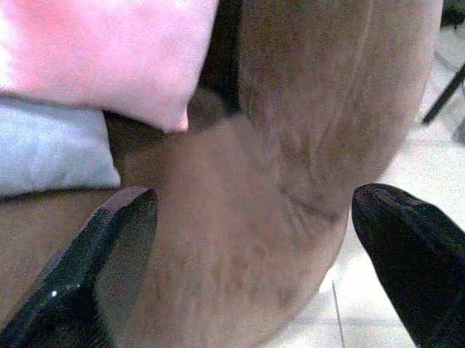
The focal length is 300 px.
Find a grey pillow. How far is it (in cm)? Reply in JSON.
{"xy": [54, 146], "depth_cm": 34.4}
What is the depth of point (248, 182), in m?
0.44
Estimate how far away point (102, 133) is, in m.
0.40
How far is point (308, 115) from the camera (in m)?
0.33
